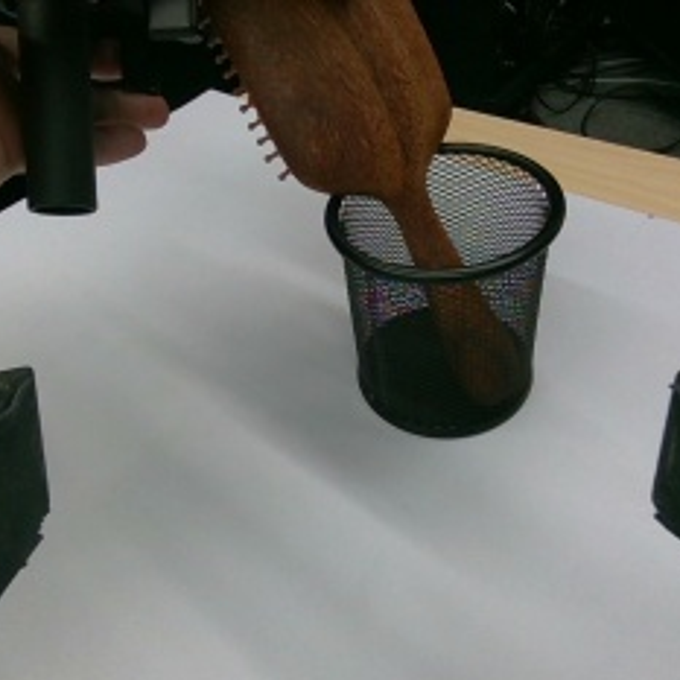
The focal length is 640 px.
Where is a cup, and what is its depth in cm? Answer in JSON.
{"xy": [442, 293], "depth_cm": 22.4}
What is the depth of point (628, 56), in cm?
176.8
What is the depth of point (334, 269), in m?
0.381
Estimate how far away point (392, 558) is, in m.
0.252
